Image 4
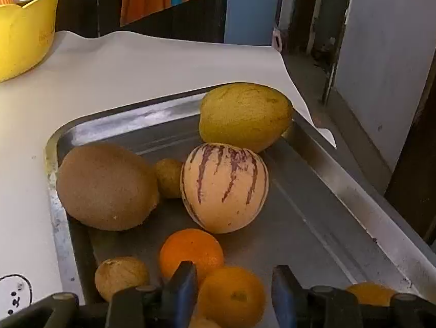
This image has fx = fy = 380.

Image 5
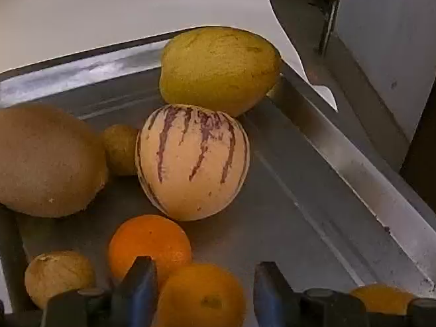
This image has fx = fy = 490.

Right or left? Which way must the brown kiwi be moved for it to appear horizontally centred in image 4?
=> right
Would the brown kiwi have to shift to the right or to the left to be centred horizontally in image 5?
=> right
